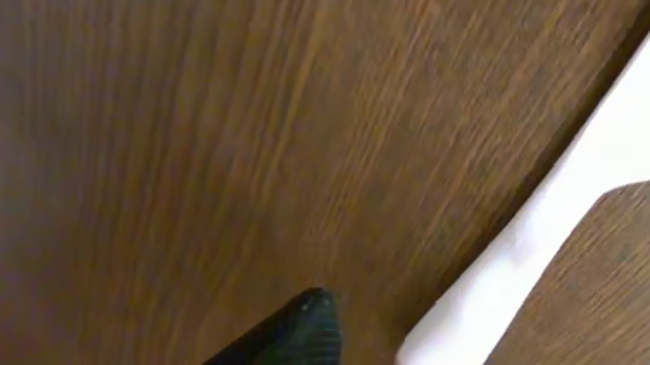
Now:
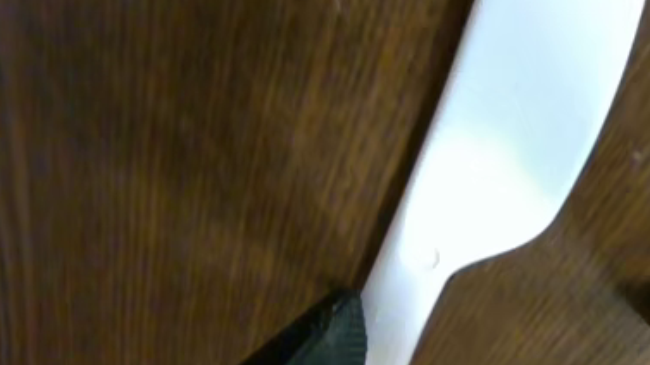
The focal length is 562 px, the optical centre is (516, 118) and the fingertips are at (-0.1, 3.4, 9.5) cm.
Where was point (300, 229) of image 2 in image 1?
[496, 147]
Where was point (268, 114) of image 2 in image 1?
[499, 57]
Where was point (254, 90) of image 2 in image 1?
[495, 37]
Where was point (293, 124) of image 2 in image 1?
[516, 66]
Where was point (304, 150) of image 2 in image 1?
[518, 86]
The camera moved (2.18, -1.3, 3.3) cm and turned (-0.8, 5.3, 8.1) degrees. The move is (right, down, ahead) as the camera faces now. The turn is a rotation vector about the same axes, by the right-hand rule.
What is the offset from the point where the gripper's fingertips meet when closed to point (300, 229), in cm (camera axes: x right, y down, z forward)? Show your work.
Same point in image 1: (496, 147)
Lens distortion: small
Corrected for the turn = (496, 147) rotated by (0.8, -5.3, -8.1) degrees = (448, 146)
Shift in x = 448 - 300 = 148 px
Pixels from centre = 448 - 516 = -68 px
Depth = (focal length * move right - pixels from centre * move ahead) / shift = (562 * 2.18 - (-68) * 3.3) / 148 = (1225.16 - (-224.4)) / 148 = 1449.56 / 148 = 9.8 cm
Right of the camera = (x - centre x) * depth / focal length = (300 - 516) * 9.8 / 562 = -3.8 cm
Down from the camera = (y - centre y) * depth / focal length = (229 - 118) * 9.8 / 562 = 1.9 cm
From the fingertips = (right, down, depth) - fingertips = (-3.8, 1.9, 9.8) - (-0.1, 3.4, 9.5) = (-3.7, -1.5, 0.3) cm
Would closing now pinch that exact spot? maybe
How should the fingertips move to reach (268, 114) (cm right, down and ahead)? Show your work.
Same point in image 1: (499, 57)
Lens distortion: small
Corrected for the turn = (499, 57) rotated by (0.8, -5.3, -8.1) degrees = (438, 55)
Shift in x = 438 - 268 = 170 px
Pixels from centre = 438 - 516 = -78 px
Depth = (focal length * move right - pixels from centre * move ahead) / shift = (562 * 2.18 - (-78) * 3.3) / 170 = (1225.16 - (-257.4)) / 170 = 1482.56 / 170 = 8.7 cm
Right of the camera = (x - centre x) * depth / focal length = (268 - 516) * 8.7 / 562 = -3.8 cm
Down from the camera = (y - centre y) * depth / focal length = (114 - 118) * 8.7 / 562 = -0.1 cm
From the fingertips = (right, down, depth) - fingertips = (-3.8, -0.1, 8.7) - (-0.1, 3.4, 9.5) = (-3.7, -3.5, -0.8) cm
Would closing now pinch that exact spot? no
